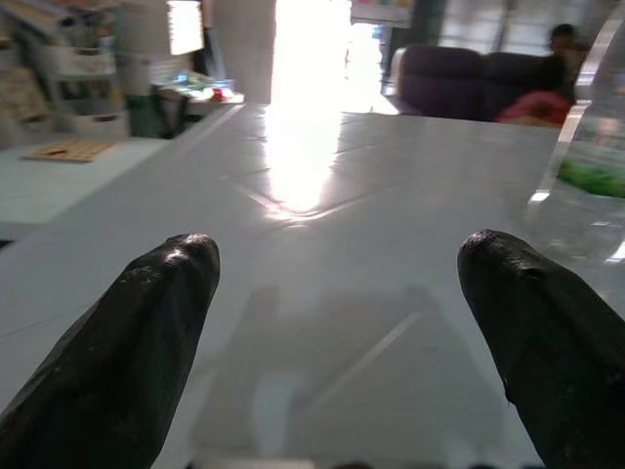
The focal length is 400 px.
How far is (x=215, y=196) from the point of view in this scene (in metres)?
0.331

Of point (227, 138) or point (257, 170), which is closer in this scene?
point (257, 170)

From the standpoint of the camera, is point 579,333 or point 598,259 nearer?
point 579,333

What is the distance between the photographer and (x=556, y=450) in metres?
0.067

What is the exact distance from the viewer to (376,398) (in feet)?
0.515

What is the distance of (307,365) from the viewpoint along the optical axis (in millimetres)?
169

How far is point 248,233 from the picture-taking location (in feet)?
0.904

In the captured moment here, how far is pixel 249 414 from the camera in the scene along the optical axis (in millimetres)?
146

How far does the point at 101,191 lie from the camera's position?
1.062ft

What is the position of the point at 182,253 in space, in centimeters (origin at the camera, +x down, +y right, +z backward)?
(0.4, -2.8, -8.5)

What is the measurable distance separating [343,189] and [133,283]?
0.308 m

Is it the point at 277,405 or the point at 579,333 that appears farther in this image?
the point at 277,405

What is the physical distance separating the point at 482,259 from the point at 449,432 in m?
0.086

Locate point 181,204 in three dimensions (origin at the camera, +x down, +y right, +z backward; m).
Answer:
(-0.022, -0.105, -0.311)

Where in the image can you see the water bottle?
[595, 128]

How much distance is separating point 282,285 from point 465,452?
0.386 feet

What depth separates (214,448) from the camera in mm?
133

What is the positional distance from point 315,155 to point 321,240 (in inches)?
8.62
